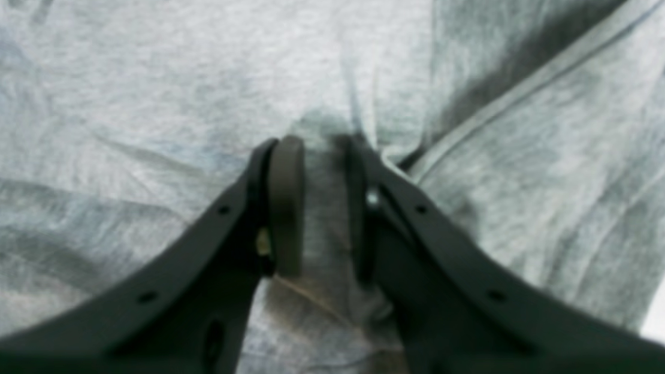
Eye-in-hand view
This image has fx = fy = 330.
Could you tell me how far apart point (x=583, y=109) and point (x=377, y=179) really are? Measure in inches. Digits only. 2.8
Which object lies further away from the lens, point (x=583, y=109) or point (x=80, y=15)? point (x=80, y=15)
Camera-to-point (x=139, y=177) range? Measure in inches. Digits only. 4.6
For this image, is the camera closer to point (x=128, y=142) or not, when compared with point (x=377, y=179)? nope
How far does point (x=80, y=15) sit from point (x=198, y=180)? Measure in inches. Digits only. 3.6
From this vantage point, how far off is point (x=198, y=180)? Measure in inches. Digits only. 4.5
